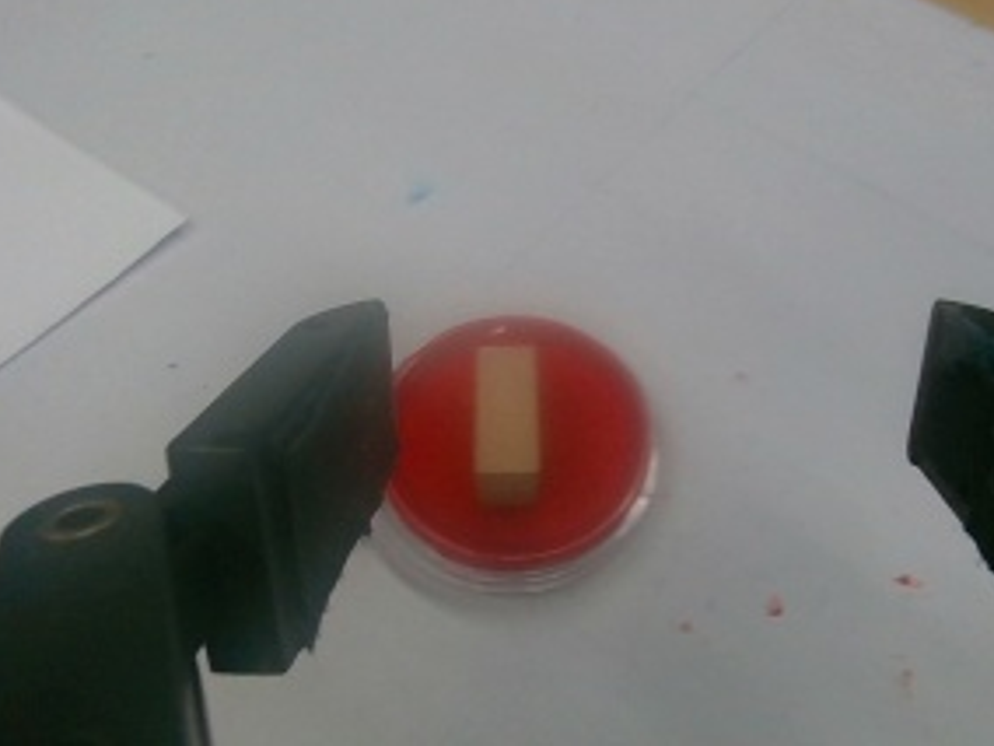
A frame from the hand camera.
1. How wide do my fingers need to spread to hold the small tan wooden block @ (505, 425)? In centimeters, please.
1.5 cm
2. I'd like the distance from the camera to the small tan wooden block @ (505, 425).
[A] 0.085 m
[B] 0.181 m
B
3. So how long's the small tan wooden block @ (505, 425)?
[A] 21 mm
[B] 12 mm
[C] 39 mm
C
